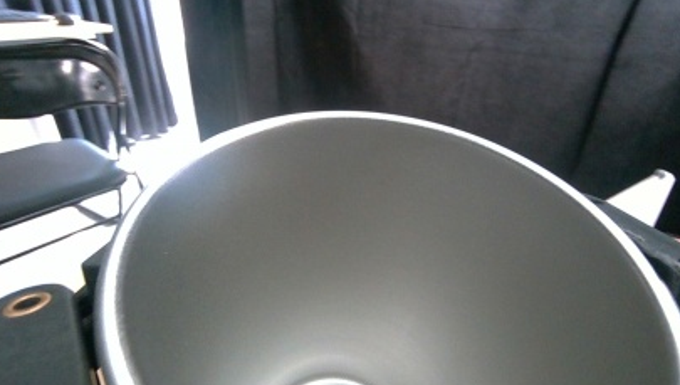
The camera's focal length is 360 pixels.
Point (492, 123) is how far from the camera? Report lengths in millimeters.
about 1104 millimeters
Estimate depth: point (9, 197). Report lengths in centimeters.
about 82.5 centimeters
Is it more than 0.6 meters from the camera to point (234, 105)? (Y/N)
Y
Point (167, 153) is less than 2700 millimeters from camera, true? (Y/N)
Y
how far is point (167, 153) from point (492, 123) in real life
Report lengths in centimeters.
about 168.9 centimeters
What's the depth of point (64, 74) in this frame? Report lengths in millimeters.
about 783 millimeters
